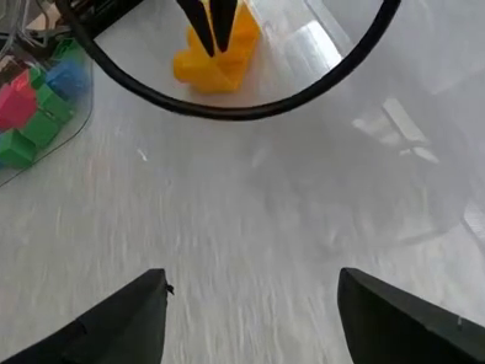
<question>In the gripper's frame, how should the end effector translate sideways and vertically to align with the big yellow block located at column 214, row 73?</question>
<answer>0.9 centimetres left, 5.4 centimetres up</answer>
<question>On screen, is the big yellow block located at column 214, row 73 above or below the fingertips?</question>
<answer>above</answer>
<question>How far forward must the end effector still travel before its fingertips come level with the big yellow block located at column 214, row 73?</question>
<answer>25.5 centimetres</answer>
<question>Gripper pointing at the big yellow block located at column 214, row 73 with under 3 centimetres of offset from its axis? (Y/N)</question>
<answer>N</answer>
